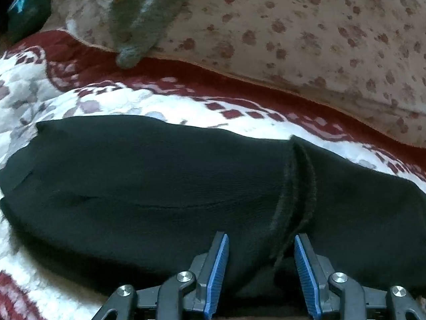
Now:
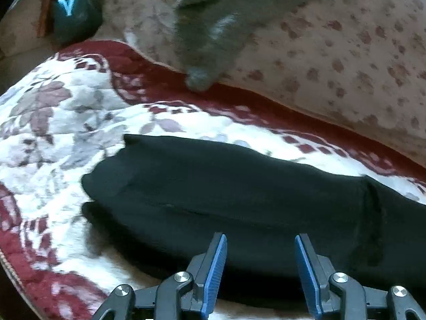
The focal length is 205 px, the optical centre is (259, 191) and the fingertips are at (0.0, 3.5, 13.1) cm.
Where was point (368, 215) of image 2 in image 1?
[292, 186]
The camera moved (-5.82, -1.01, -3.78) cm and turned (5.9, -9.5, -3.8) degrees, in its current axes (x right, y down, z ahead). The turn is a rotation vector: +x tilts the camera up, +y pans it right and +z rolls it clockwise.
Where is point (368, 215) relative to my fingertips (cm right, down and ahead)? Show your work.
In image 1: (292, 186)
Lens distortion: too large to triangulate
Depth by eye ≈ 18.4 cm
Right of the camera ≈ 10.9 cm
Down from the camera ≈ 2.4 cm
Offset = (right, down, depth) - fingertips = (10.9, 2.4, 18.4) - (0.0, 3.5, 13.1) = (10.9, -1.1, 5.3) cm
Between the fingers? no
